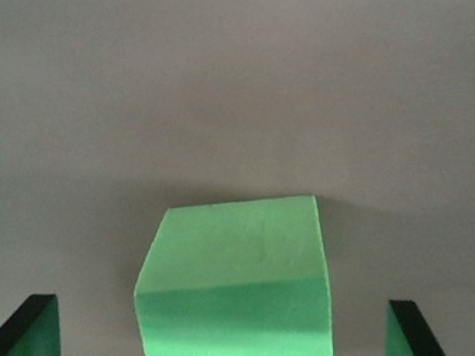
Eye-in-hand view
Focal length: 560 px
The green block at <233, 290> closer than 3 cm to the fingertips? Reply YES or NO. YES
